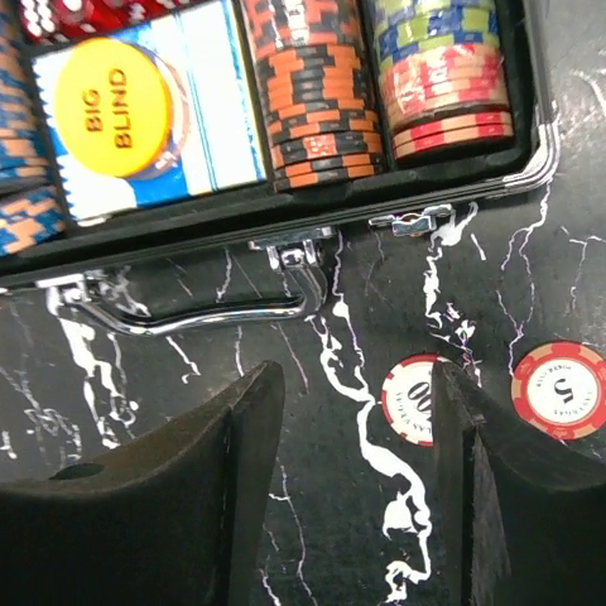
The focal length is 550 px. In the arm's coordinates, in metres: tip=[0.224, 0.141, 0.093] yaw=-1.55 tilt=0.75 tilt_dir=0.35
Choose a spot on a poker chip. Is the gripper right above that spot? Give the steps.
Poker chip: at (564, 392)
Where the gripper would land: (417, 318)
Gap right in the picture: about 0.059 m
Gap up in the picture: about -0.026 m
Picture right, in the arm's axes = (cos(yaw), sin(yaw)) = (cos(-1.55), sin(-1.55)) = (0.021, -1.000)
Picture up, in the arm's axes = (-sin(yaw), cos(yaw)) = (1.000, 0.021)
Move = gap right * picture right + gap up * picture up = 0.059 * (0.021, -1.000) + (-0.026) * (1.000, 0.021) = (-0.025, -0.060) m
Target = tip + move = (0.224, 0.141) + (-0.025, -0.060) = (0.199, 0.081) m
Distance to move = sqrt((-0.025)^2 + (-0.060)^2) = 0.065 m
Lined up (within 0.02 m)? 0.065 >= 0.02, so no
